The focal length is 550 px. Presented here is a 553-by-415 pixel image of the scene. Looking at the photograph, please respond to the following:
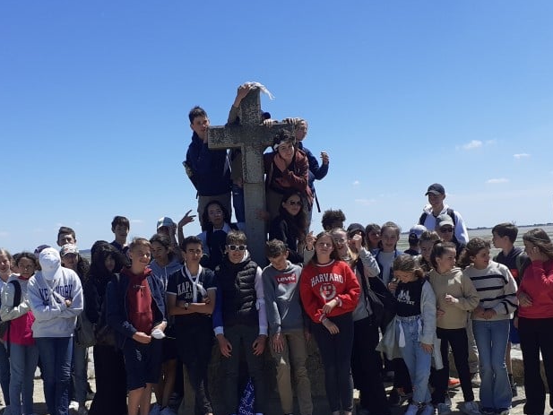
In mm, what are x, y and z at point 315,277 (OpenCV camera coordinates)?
(384, 713, 5536)

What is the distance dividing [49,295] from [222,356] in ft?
6.19

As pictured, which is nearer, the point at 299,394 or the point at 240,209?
the point at 299,394

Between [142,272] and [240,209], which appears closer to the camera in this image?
[142,272]

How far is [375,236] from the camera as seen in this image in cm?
699

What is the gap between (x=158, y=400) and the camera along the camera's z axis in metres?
6.28

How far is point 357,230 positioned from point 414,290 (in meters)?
0.90

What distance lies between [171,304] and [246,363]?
41.2 inches

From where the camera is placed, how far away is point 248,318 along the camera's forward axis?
546cm

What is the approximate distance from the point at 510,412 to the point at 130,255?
4.43 metres

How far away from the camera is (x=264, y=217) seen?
648 centimetres

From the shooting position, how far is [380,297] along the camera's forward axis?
6.12m

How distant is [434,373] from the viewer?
19.7 feet

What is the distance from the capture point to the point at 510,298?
5.85 meters

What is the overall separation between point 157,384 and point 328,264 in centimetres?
249

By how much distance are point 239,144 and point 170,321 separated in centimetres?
224

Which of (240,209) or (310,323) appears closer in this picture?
(310,323)

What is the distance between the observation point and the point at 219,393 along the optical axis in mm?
5707

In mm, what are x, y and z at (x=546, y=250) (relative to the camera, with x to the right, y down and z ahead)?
(2745, 454, 5781)

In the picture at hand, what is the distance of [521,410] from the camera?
20.1 feet

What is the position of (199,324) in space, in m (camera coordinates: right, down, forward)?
(-0.78, 1.18, 5.41)
